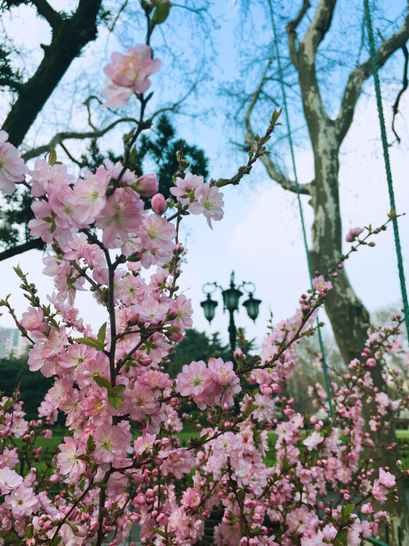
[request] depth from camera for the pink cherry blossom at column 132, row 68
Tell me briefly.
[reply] Estimated at 30.2cm.
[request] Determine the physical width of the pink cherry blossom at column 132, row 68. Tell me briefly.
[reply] Approximately 3.3cm.
